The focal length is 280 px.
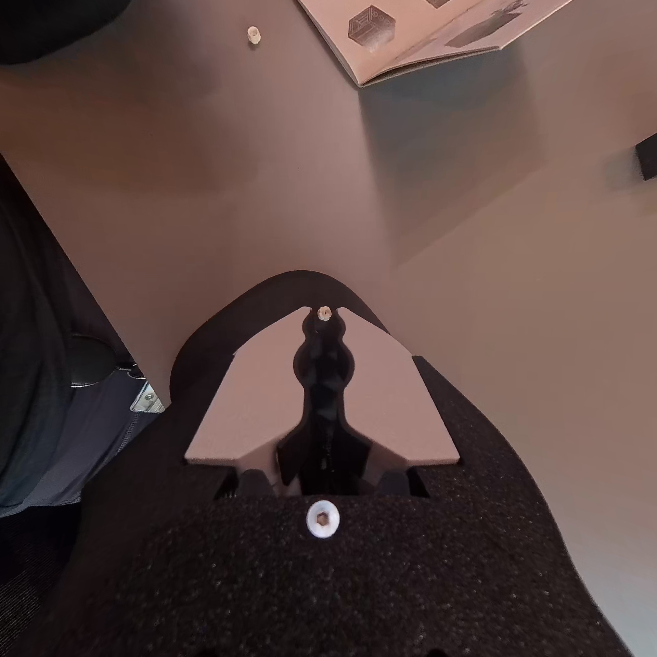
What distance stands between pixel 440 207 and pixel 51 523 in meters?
0.453

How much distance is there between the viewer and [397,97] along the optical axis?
0.571 ft

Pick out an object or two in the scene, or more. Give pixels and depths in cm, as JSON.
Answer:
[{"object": "grey table", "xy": [498, 320], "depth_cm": 17.4}]

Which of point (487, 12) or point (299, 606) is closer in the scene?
point (299, 606)

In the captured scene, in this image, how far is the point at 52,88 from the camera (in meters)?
0.166

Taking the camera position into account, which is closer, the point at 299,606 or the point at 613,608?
the point at 299,606

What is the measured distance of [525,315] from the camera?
174 millimetres

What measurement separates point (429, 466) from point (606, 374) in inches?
7.47

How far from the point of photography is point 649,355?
17.6cm

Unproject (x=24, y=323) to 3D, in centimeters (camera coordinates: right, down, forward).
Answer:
(-16.9, -0.3, 15.3)

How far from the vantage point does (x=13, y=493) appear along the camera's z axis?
6.98 inches

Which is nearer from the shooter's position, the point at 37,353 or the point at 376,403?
the point at 376,403

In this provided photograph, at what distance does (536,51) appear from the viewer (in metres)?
0.177

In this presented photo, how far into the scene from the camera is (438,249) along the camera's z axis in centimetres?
17.3

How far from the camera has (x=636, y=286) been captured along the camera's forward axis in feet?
0.580

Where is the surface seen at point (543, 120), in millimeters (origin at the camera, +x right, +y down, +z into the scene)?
(138, -133, 177)

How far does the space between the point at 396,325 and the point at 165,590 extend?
0.497ft

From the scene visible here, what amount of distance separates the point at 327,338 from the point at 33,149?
8.26 inches
